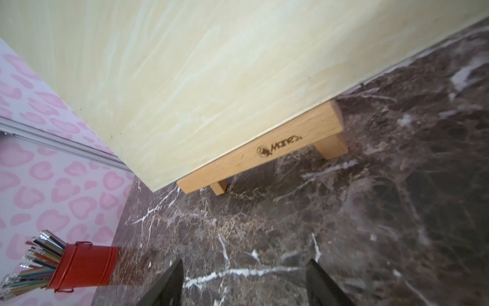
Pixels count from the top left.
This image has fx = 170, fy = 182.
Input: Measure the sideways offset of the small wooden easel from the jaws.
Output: right by 4.3cm
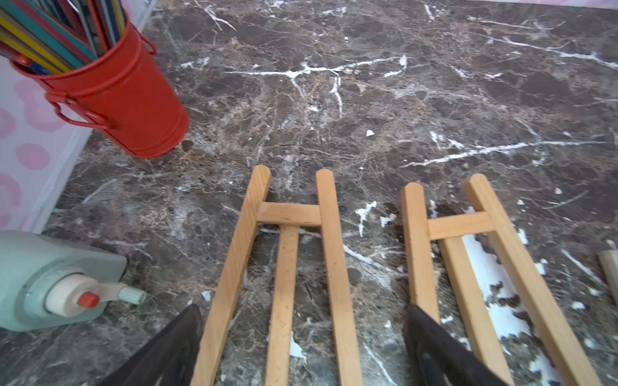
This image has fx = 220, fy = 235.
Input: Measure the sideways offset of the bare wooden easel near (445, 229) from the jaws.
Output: right by 14.1cm
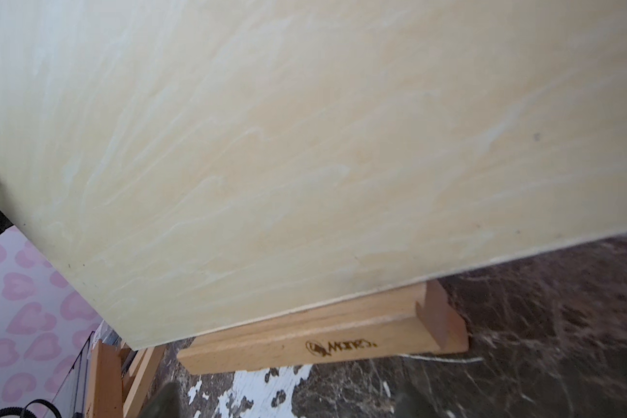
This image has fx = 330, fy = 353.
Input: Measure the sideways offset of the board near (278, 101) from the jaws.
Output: left by 0.7cm
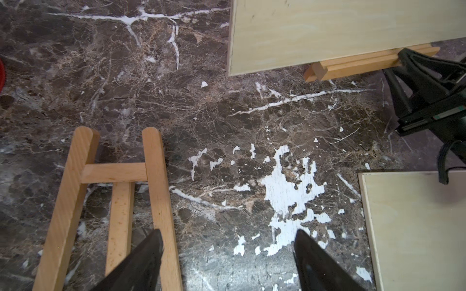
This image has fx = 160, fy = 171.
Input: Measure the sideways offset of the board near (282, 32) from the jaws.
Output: right by 5.4cm
